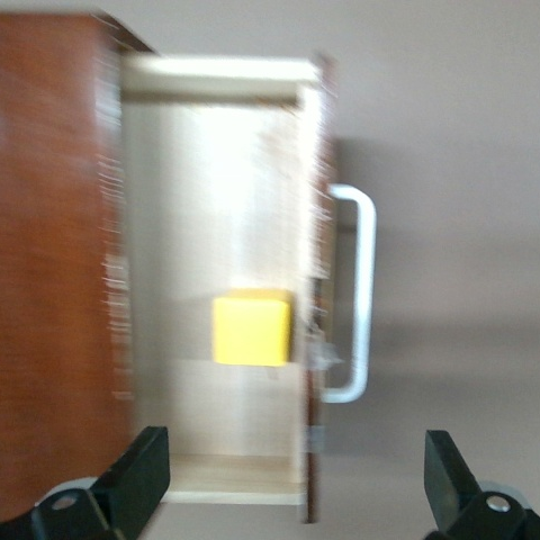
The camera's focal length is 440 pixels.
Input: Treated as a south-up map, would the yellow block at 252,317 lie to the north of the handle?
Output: yes
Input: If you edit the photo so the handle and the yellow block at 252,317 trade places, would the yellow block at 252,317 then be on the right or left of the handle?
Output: right
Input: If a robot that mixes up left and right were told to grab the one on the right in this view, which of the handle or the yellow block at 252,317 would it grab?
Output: the yellow block
